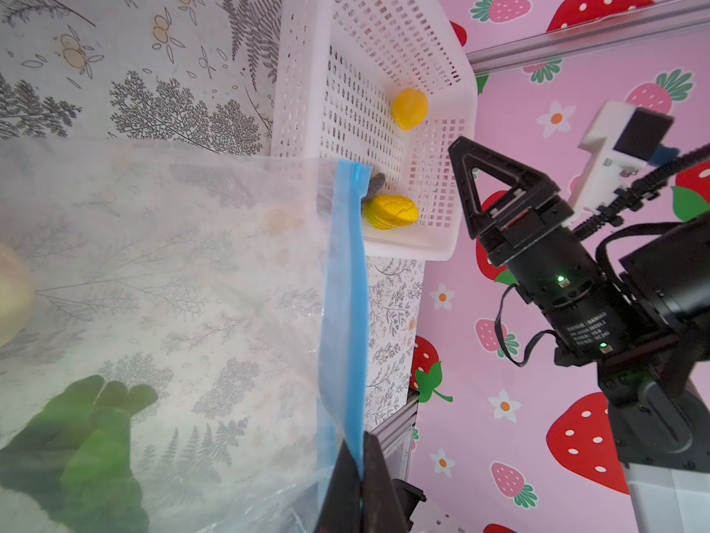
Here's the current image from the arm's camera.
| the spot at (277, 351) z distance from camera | 364 mm |
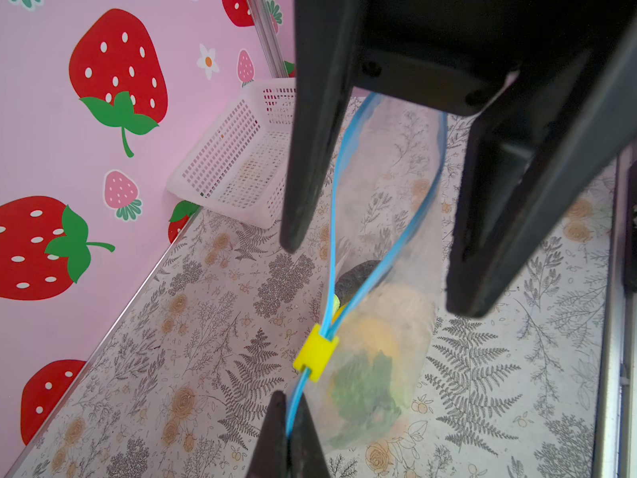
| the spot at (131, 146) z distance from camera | 506 mm |
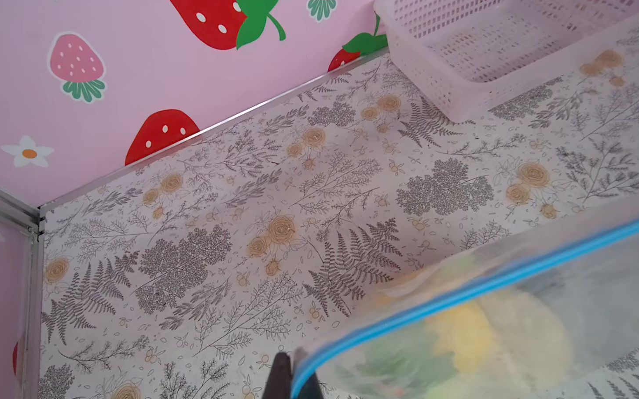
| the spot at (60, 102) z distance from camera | 420 mm |
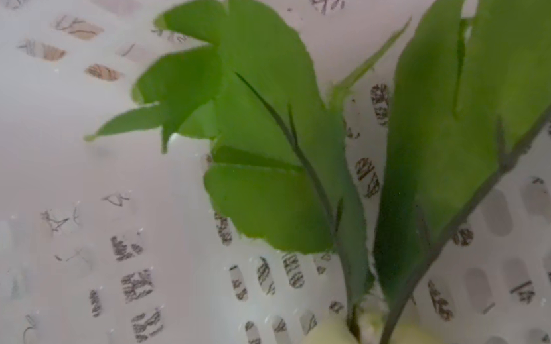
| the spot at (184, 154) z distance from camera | 143 mm |
